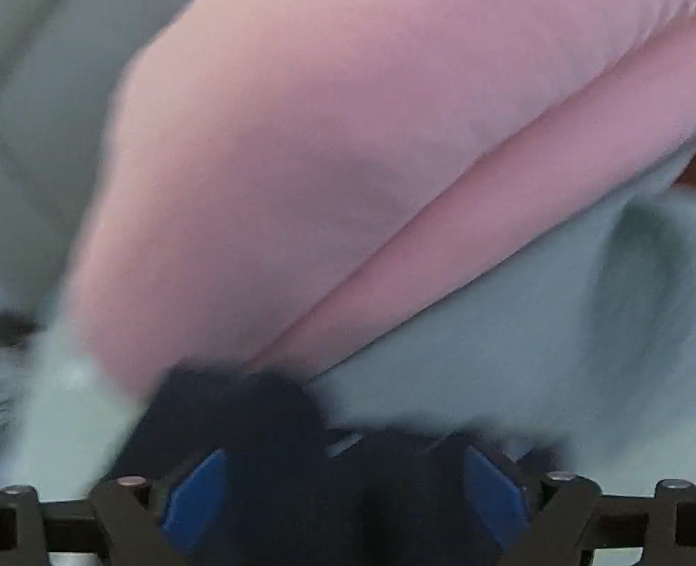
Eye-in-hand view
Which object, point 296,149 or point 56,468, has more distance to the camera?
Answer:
Point 56,468.
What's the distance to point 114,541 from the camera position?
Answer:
6.4 cm.
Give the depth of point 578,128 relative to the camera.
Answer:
23.9 cm.
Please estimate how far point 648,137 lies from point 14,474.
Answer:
89.8 cm.
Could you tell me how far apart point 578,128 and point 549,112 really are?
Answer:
2.2 cm.
